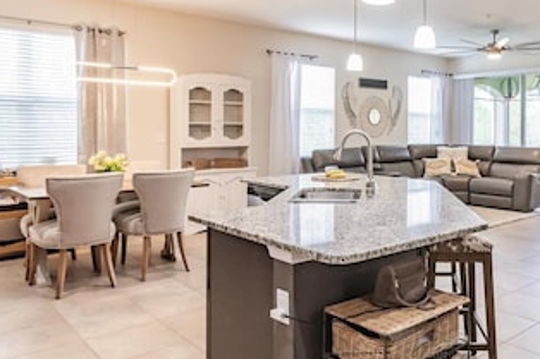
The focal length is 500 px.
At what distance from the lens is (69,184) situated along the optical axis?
4133 mm

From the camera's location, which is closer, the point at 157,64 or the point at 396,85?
the point at 157,64

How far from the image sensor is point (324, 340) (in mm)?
1904

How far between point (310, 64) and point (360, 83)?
114 centimetres

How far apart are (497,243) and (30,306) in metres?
4.35

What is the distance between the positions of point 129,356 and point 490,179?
6080 millimetres

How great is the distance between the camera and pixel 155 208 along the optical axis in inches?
181

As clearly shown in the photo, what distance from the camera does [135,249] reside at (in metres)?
5.75

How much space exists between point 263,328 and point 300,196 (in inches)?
40.3

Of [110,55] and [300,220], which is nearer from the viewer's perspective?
[300,220]

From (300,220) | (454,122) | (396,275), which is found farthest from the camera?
(454,122)

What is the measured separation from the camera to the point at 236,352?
2304 mm

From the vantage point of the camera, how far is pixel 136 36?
20.5 ft

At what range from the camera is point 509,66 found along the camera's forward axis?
8585 mm

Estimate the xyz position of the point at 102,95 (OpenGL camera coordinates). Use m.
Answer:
(-1.77, 0.95, -5.97)

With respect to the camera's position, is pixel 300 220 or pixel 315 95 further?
pixel 315 95

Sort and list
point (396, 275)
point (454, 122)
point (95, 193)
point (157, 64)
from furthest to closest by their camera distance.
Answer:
point (454, 122), point (157, 64), point (95, 193), point (396, 275)

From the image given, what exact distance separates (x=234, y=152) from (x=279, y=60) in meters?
1.45

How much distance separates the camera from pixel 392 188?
326 centimetres

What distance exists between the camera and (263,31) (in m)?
7.22

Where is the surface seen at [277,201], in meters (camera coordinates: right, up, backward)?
(0.06, -0.11, -2.78)

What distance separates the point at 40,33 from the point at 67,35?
0.25 metres

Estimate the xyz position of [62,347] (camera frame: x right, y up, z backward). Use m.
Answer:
(-1.17, -0.97, -3.41)
